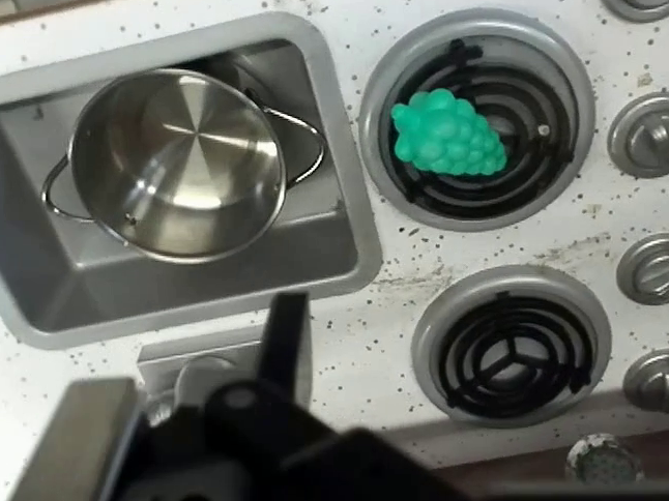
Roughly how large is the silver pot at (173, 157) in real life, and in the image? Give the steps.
True size ≈ 13.0 cm
Opposite edges: (78, 118), (277, 214)
Apparent size = sqrt((277 - 78)^2 + (214 - 118)^2) = 221 px
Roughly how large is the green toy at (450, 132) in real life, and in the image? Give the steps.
True size ≈ 5.4 cm
Opposite edges: (398, 132), (495, 132)
Apparent size = 495 - 398 = 97 px
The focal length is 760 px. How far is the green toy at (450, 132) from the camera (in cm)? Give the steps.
Depth = focal length * true size / apparent size = 760 * 5.4 / 97 = 42.3 cm
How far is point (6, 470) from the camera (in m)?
0.574
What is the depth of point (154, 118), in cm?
50.7
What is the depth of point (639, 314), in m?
0.521
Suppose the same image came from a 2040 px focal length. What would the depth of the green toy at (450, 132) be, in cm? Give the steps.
Depth = focal length * true size / apparent size = 2040 * 5.4 / 97 = 113.6 cm
